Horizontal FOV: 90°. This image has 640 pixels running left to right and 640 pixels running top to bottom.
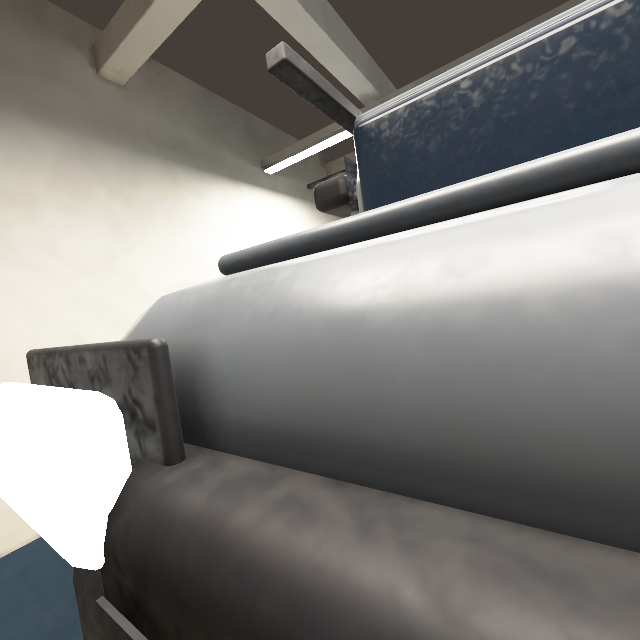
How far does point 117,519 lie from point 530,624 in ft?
0.958

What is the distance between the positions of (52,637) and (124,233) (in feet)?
8.235

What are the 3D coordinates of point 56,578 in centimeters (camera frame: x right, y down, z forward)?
(-153.8, 150.9, 187.2)

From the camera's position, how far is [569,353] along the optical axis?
0.165 metres

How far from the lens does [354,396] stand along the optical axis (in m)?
0.233

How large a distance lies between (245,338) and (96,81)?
9.936 ft

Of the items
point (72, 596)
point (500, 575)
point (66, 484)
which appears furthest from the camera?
point (72, 596)

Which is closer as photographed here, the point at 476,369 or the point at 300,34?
the point at 476,369

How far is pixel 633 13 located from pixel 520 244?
1.033 m

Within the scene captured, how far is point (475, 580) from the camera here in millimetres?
143

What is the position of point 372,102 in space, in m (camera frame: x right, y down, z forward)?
(0.482, -1.998, 2.946)

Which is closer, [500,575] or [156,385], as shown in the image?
[500,575]

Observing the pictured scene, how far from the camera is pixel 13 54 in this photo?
1923 millimetres

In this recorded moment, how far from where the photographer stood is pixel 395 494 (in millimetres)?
210

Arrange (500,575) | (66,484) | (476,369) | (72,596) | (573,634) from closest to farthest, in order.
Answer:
(573,634) < (500,575) < (476,369) < (66,484) < (72,596)

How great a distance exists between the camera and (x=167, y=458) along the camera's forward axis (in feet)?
0.974

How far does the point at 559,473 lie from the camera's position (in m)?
0.160

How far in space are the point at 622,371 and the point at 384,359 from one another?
4.79 inches

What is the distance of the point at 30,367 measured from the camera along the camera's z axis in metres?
0.505

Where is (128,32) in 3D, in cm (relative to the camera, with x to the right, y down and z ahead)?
(-120.2, -180.4, 201.3)

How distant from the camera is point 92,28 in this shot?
2.293 metres

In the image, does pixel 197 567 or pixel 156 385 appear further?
pixel 156 385

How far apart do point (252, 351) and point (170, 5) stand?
101.00 inches
